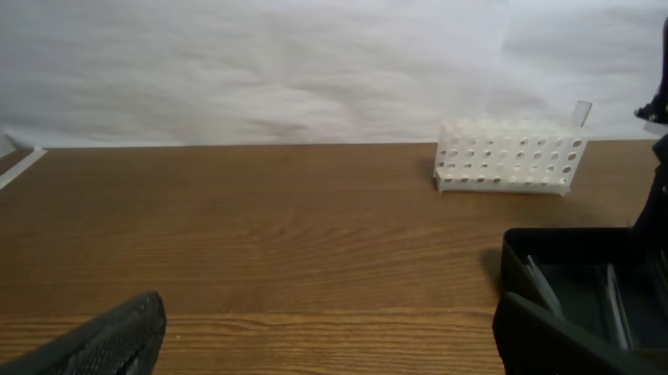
Q1. Judging by the image, how wide do you think the rack is? (in millimeters)
A1. 98 mm

Q2. Length of the rack? (in millimeters)
A2. 188 mm

Q3. Which is farther away in this picture, the tray or the rack?
A3. the rack

